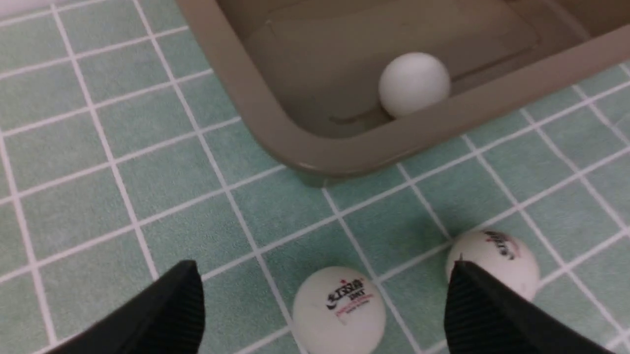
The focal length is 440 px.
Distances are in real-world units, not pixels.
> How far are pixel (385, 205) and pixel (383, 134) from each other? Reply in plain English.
About 3.6 in.
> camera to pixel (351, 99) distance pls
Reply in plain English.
About 10.9 in from the camera.
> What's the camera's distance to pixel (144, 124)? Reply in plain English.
About 10.1 in.
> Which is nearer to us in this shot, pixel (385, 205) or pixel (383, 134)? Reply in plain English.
Pixel (383, 134), I think.
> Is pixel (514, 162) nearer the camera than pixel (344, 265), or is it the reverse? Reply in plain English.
It's pixel (344, 265).
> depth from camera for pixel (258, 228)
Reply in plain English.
Looks like 9.1 in.
